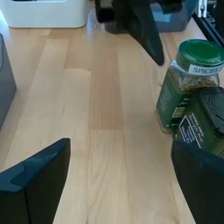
nearest fingertip candidate the tin at pixel [214, 123] vs the jar at pixel [190, 84]: The tin.
